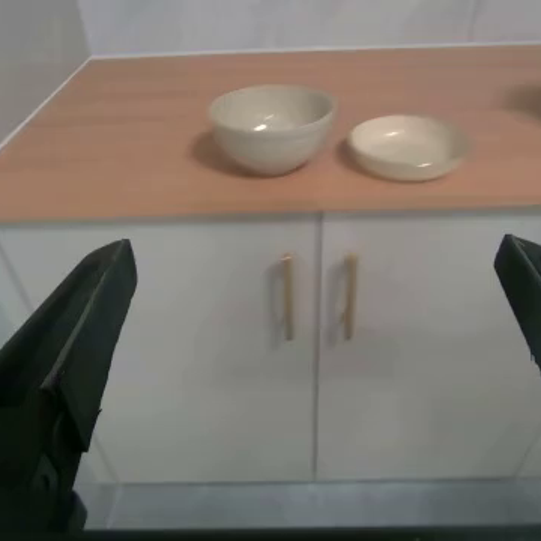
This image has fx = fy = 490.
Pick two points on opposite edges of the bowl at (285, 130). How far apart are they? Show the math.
True size ~ 12.1 cm
Edges: (214, 130), (328, 130)
Size in pixels = 328 - 214 = 114 px
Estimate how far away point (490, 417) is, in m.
0.82
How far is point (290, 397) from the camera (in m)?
0.79
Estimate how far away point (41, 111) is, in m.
0.74
